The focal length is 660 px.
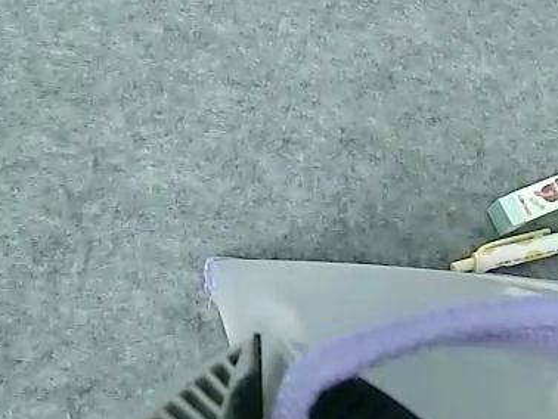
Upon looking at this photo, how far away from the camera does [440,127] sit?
34.5 centimetres

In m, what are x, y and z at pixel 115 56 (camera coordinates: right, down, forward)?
(-0.079, -0.074, 0.337)

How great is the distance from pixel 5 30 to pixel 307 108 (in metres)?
0.150

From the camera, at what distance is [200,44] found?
346 mm

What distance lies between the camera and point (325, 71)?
0.349 metres

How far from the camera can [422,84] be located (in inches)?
13.92

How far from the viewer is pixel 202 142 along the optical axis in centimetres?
32.6

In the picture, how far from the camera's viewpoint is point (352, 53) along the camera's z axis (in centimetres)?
35.5

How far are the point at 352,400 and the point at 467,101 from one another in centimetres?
27.2

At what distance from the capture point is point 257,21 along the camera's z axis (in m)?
0.355

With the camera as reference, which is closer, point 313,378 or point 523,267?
point 313,378

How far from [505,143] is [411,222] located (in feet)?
0.234

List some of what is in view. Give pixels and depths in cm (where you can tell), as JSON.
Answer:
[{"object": "pouch", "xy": [468, 381]}, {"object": "small green eraser", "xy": [545, 198], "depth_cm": 32.2}]

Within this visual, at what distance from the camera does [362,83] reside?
1.145 feet

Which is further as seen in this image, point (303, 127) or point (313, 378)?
point (303, 127)

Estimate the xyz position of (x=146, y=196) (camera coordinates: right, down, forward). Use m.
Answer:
(-0.061, -0.006, 0.313)

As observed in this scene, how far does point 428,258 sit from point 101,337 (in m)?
0.154
